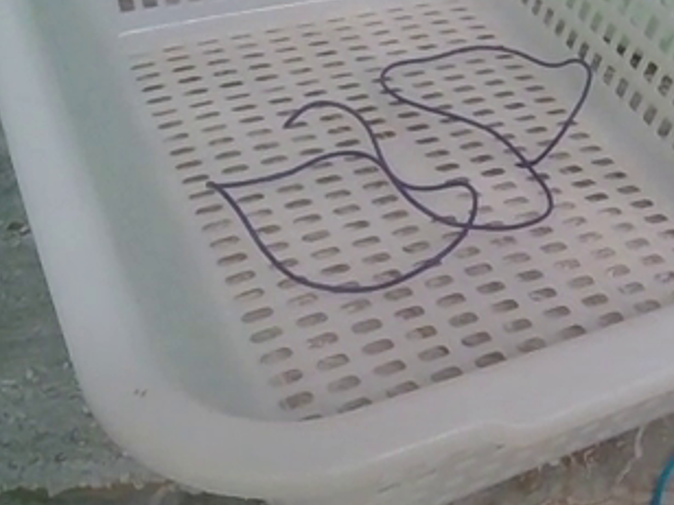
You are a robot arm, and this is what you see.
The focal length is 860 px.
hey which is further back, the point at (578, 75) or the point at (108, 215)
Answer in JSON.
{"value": "point at (578, 75)"}
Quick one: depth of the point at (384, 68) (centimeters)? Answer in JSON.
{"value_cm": 39.9}
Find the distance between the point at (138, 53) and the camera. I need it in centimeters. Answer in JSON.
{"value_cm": 40.8}
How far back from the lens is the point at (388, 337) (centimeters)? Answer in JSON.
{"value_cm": 28.3}
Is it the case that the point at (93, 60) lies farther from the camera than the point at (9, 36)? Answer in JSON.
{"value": true}
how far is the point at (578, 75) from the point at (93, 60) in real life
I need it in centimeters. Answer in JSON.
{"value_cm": 21.0}
